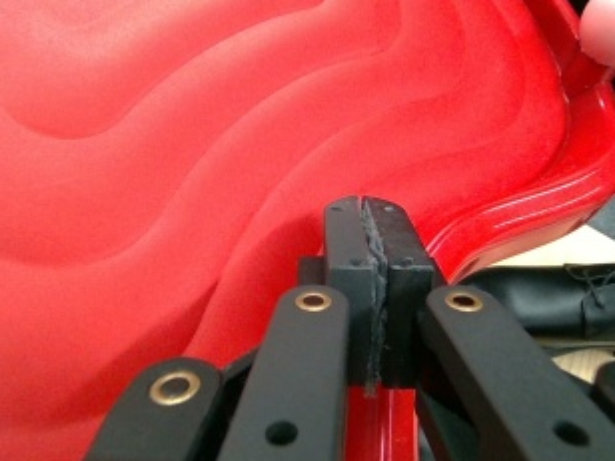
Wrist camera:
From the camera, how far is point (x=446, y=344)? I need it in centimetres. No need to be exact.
around 6 cm
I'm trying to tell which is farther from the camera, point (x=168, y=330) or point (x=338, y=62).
point (x=338, y=62)
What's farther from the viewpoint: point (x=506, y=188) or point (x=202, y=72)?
point (x=506, y=188)
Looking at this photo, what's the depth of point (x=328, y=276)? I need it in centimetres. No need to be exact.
around 8 cm
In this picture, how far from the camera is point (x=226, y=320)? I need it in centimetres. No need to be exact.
around 10 cm
